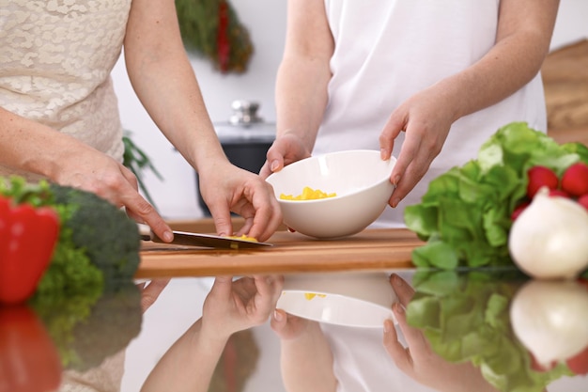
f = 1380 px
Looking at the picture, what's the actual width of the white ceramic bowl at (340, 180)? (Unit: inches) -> 6.8
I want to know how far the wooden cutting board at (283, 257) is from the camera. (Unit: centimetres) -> 183.2
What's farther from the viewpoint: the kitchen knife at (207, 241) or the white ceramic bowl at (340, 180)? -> white ceramic bowl
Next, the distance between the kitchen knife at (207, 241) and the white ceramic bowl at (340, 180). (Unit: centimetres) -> 41.6
